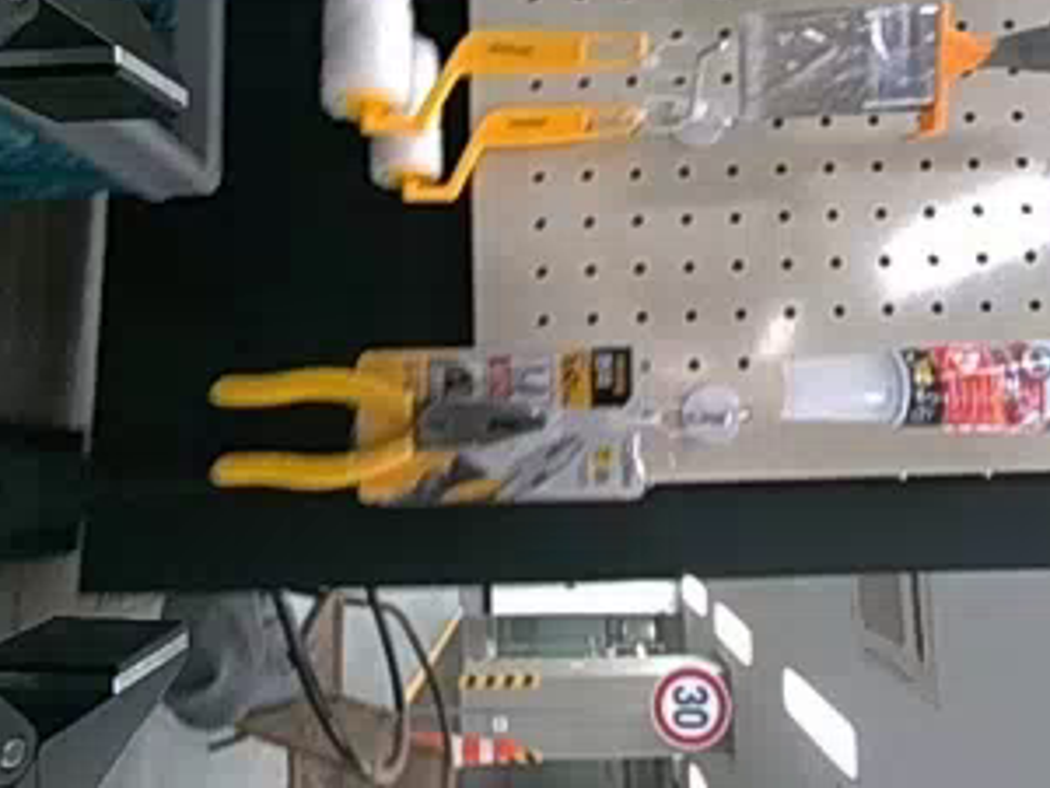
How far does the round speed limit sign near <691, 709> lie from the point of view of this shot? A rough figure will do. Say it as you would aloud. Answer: five thousand forty-nine millimetres
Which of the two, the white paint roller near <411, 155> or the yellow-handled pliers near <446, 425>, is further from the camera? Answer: the white paint roller
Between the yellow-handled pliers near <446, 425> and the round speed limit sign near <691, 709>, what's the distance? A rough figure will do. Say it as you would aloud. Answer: five thousand three hundred twenty-four millimetres
